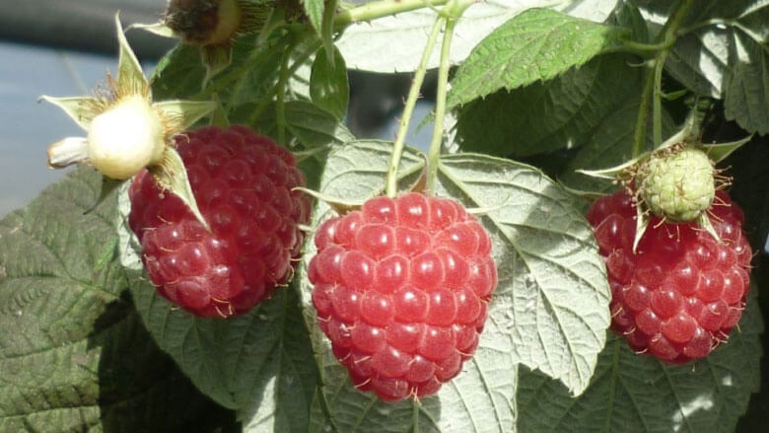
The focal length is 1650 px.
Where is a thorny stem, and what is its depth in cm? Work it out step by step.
Location: (409, 111)
Opposite edges: (386, 193), (439, 16)
Size in the image = √((439 - 386)² + (193 - 16)²) = 185 px
Real size ≈ 2.3 cm
Distance from the camera = focal length × real size / size in the image = 1650 × 2.3 / 185 = 20.5 cm
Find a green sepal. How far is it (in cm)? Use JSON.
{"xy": [128, 67], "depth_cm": 19.7}
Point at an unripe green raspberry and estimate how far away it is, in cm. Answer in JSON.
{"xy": [677, 184], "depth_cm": 20.6}
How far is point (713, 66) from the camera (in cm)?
24.6
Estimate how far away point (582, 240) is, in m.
0.218
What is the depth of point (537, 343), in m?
0.222
